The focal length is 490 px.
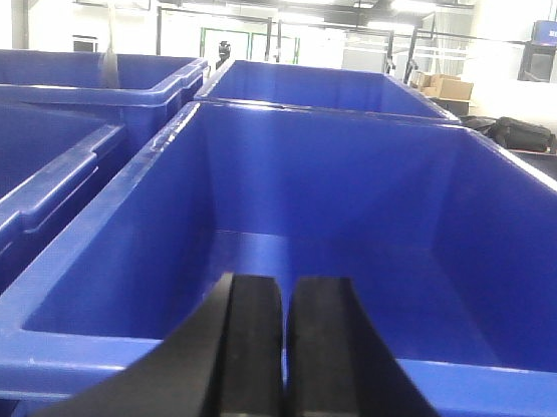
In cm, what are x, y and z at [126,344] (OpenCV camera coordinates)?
(-5.5, 4.9, 18.1)

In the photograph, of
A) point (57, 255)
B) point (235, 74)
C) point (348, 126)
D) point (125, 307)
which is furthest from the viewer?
point (235, 74)

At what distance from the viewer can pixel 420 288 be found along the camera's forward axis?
1.852 ft

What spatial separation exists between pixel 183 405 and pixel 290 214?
57.8cm

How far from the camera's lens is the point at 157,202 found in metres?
0.383

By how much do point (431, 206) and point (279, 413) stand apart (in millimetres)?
595

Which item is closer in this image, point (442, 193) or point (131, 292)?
point (131, 292)

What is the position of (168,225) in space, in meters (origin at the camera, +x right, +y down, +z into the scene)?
(-0.095, 0.014, 0.426)

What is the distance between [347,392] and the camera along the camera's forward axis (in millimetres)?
77

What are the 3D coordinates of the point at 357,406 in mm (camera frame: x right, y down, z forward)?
(11, 29, 73)

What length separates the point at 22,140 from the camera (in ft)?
1.590

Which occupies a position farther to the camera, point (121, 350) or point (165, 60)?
point (165, 60)

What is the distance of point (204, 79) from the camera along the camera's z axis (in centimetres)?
75.5

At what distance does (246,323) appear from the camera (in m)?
0.099

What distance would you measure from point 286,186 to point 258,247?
0.084 m

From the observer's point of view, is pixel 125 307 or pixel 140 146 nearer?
pixel 125 307

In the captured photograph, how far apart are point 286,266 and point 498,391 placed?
40.8 cm

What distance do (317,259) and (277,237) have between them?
2.79 inches

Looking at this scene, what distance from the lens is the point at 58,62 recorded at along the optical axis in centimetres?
79.5

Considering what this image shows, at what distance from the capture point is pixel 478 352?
46.3 centimetres

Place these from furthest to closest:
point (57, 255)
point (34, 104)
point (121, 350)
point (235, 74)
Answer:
point (235, 74)
point (34, 104)
point (57, 255)
point (121, 350)

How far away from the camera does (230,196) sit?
633 mm

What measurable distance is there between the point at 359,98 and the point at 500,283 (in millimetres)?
591
